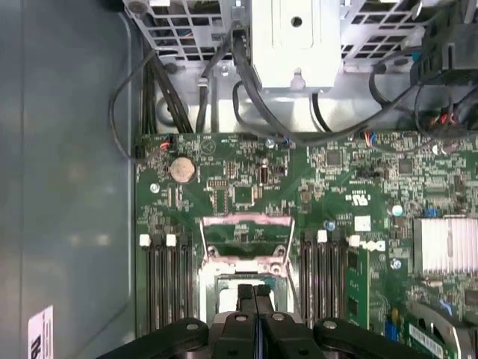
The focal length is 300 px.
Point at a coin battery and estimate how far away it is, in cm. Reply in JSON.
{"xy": [182, 169], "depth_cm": 23.6}
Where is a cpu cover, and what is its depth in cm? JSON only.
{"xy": [225, 221], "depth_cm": 23.9}
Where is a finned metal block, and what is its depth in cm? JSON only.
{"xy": [447, 244], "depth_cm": 22.7}
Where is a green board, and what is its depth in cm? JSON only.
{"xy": [336, 188], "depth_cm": 24.0}
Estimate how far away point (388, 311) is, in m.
0.236
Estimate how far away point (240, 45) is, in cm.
17.9
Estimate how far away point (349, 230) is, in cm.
23.9
